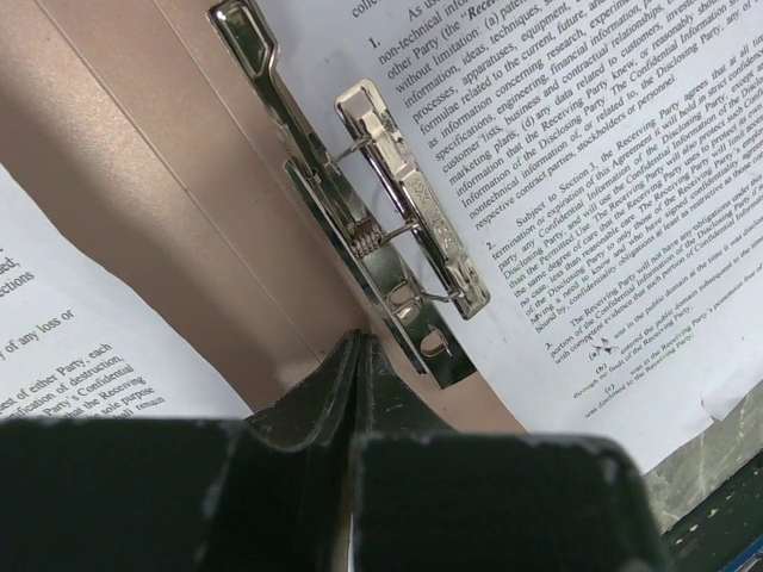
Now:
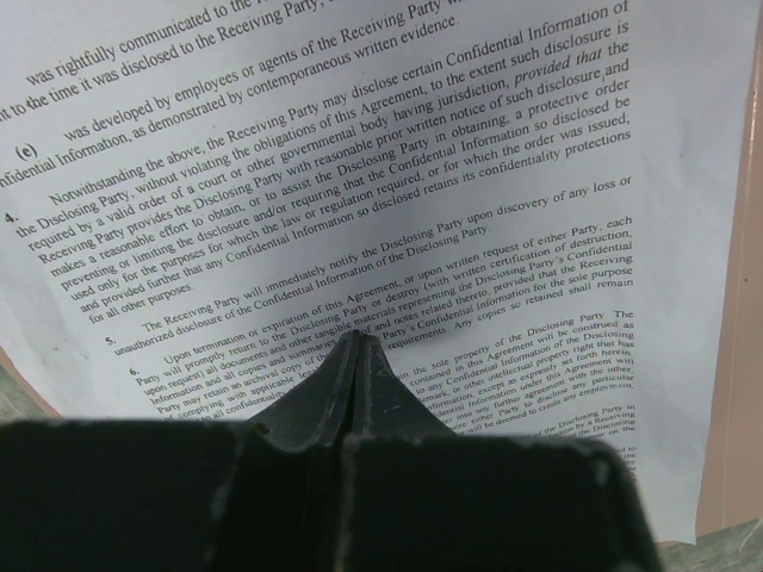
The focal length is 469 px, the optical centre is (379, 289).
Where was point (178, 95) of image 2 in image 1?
out of view
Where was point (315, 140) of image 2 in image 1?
out of view
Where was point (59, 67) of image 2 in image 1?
out of view
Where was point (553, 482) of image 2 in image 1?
on the gripper
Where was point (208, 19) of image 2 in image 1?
out of view
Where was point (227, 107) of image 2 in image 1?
out of view
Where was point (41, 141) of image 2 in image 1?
out of view
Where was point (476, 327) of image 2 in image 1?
hidden
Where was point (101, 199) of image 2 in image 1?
out of view
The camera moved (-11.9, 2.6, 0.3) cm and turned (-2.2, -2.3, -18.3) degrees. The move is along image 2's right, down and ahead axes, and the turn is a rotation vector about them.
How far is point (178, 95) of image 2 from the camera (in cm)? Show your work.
Match in image 1: out of view, so can't triangulate
Depth ≈ 11.2 cm
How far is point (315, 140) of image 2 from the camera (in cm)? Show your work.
Match in image 1: out of view, so can't triangulate
Depth ≈ 12.0 cm
